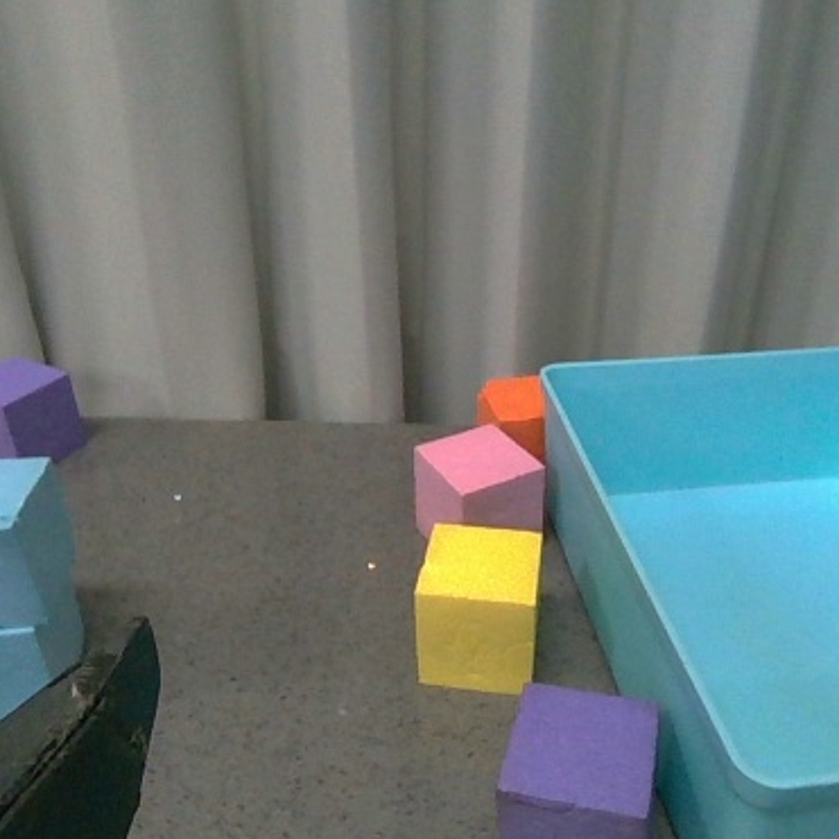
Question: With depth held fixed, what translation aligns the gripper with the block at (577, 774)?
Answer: Move 4.7cm to the right and 22.0cm down.

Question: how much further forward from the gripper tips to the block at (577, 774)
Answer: 16.4cm from the fingertips.

